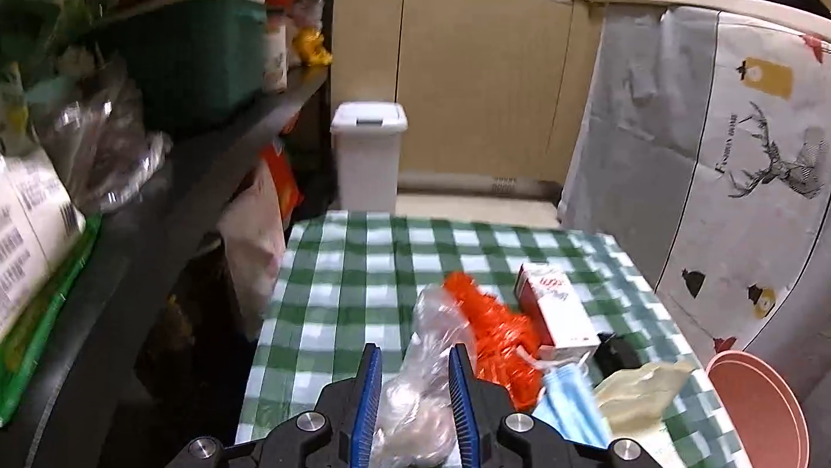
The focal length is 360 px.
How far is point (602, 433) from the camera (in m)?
0.20
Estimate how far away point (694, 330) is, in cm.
58.5
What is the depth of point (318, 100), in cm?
96.9
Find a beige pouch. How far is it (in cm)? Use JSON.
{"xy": [644, 392], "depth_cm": 23.0}
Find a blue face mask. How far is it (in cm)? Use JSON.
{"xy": [571, 404], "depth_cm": 22.0}
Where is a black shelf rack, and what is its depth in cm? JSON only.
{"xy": [183, 164], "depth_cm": 25.2}
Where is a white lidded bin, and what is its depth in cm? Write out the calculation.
Pixel: (369, 158)
Edge pixels: (334, 154), (399, 158)
Size in pixels = √((399 - 334)² + (158 - 154)²) = 65 px
Real size ≈ 16.9 cm
Depth = focal length · real size / size in pixels = 360 · 16.9 / 65 = 93.6 cm
